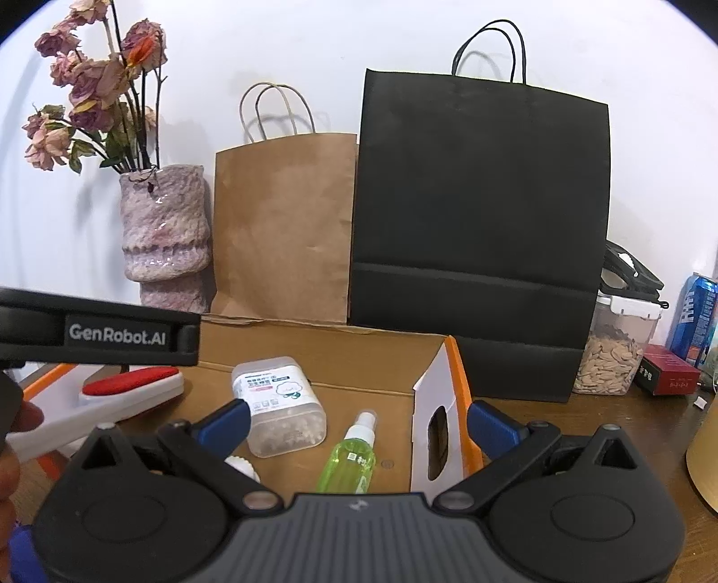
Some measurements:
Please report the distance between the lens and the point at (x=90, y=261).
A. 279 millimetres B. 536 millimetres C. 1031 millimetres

B

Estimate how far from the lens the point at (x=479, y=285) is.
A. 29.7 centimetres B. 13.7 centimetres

A

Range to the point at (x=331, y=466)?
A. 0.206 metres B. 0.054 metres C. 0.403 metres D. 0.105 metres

A

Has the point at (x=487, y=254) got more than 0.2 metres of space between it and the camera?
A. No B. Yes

B

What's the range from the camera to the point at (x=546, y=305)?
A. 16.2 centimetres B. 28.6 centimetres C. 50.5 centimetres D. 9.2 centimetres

B

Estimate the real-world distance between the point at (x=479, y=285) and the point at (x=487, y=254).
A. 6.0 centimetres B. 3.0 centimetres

B

